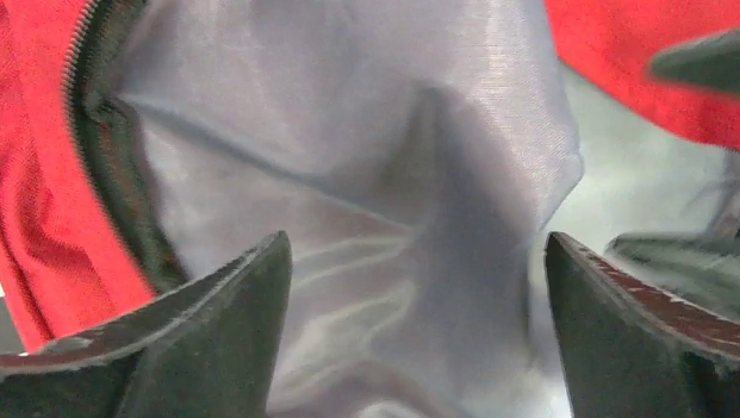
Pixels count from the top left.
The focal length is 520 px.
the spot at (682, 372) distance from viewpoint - 3 inches
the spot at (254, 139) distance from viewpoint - 8 inches
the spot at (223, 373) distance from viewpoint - 4 inches
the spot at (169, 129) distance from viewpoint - 8 inches
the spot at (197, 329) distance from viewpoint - 4 inches
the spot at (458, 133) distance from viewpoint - 7 inches
